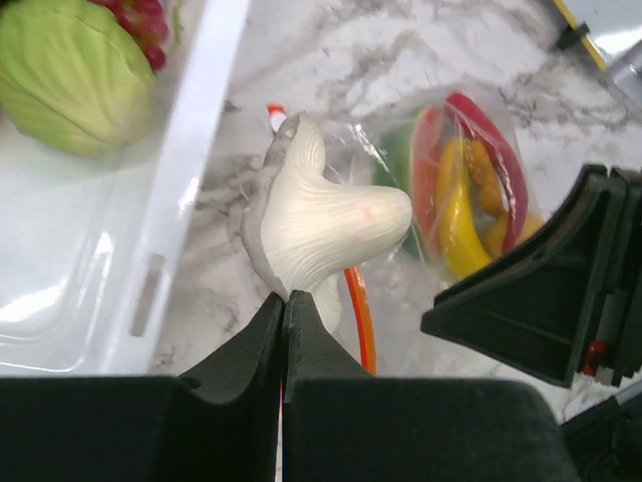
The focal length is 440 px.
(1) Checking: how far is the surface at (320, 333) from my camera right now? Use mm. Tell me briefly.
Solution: The camera sees the surface at (320, 333) at a depth of 102 millimetres.
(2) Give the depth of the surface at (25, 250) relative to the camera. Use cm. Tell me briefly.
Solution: The surface at (25, 250) has a depth from the camera of 30.4 centimetres.
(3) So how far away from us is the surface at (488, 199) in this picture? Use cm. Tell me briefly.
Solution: The surface at (488, 199) appears at a camera distance of 39.0 centimetres.
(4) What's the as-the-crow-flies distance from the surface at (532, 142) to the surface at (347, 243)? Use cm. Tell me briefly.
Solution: The 3D distance between the surface at (532, 142) and the surface at (347, 243) comes to 40.6 centimetres.
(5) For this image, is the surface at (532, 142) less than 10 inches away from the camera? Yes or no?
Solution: no
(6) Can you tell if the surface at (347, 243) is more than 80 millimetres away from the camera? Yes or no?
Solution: yes
